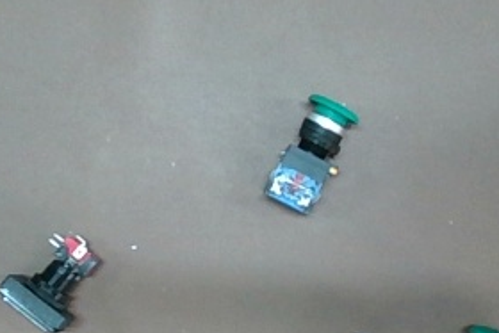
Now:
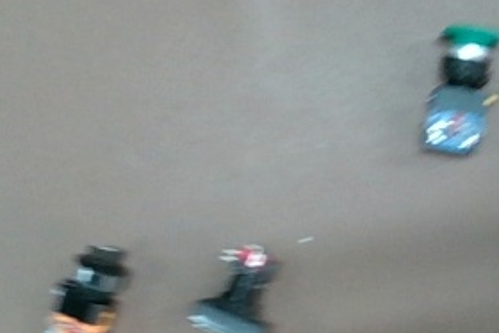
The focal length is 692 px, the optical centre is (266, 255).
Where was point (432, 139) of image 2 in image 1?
[275, 189]
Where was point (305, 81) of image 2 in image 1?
[176, 100]
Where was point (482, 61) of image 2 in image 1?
[337, 134]
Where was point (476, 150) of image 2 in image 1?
[310, 212]
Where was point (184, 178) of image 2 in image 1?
[34, 154]
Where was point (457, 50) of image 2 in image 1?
[316, 117]
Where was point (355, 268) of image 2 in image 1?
[172, 286]
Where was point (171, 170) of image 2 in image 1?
[24, 142]
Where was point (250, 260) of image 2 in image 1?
[74, 251]
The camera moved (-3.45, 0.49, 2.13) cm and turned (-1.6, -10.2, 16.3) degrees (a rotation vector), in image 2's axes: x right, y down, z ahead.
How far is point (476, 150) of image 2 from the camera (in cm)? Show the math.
Match in image 1: (310, 212)
Lens distortion: small
Without the rotation = (310, 212) rotated by (1.6, 10.2, -16.3) degrees = (418, 163)
Parallax in x = 418 − 476 = -58 px
Pixels from centre = 418 − 266 = 152 px
Depth = (focal length × move right − pixels from centre × move ahead) / parallax = (692 × (-3.45) − 152 × 2.13) / (-58) = (-2387.4 − 323.76) / (-58) = -2711.16 / (-58) = 46.7 cm
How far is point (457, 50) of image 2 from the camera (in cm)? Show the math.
Match in image 1: (316, 117)
Lens distortion: small
Without the rotation = (316, 117) rotated by (1.6, 10.2, -16.3) degrees = (396, 67)
Parallax in x = 396 − 457 = -61 px
Pixels from centre = 396 − 266 = 130 px
Depth = (focal length × move right − pixels from centre × move ahead) / parallax = (692 × (-3.45) − 130 × 2.13) / (-61) = (-2387.4 − 276.9) / (-61) = -2664.3 / (-61) = 43.7 cm
